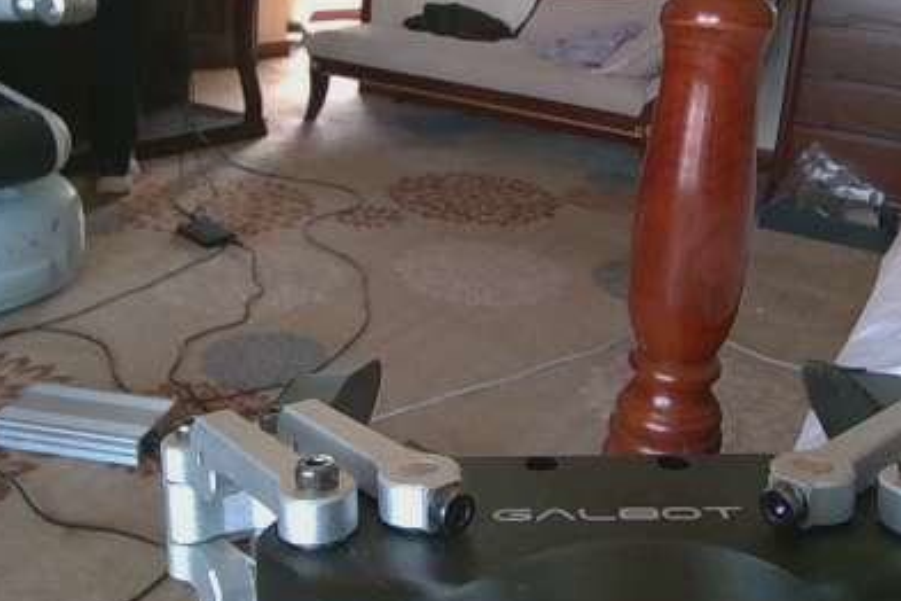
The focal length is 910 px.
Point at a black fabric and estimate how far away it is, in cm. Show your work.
Pixel: (448, 19)
Endpoints: (420, 13), (510, 30)
Apparent span = sqrt((510 - 420)^2 + (30 - 13)^2) = 92 px
Real span: about 41.4 cm
Distance = focal length * real span / apparent span = 910 * 41.4 / 92 = 409.5 cm
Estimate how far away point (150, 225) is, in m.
2.411
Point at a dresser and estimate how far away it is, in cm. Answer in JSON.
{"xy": [895, 44], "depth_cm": 299.9}
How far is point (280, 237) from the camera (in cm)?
242.4
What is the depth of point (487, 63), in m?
3.376
